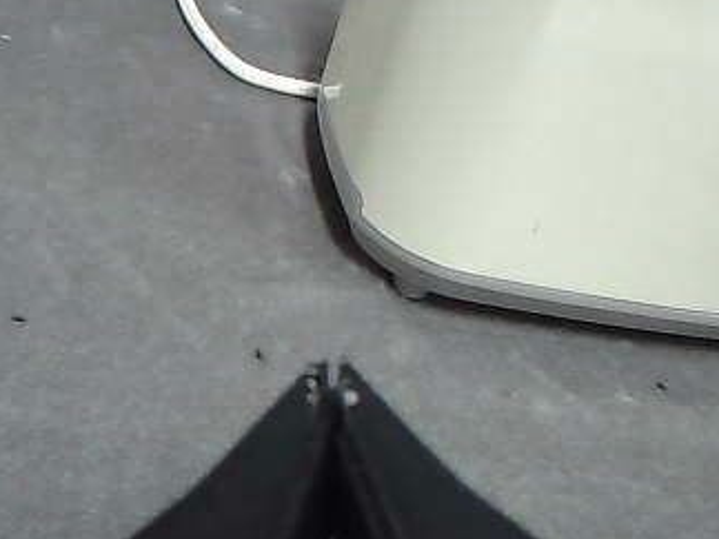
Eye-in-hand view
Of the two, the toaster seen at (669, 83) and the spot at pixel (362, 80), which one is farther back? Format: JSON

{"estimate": "spot at pixel (362, 80)"}

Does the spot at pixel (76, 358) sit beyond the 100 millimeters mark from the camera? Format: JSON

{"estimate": true}

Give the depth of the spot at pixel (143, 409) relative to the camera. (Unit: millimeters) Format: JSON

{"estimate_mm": 286}

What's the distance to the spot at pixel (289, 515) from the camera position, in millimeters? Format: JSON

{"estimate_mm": 95}

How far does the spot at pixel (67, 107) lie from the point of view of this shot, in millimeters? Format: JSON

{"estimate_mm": 398}

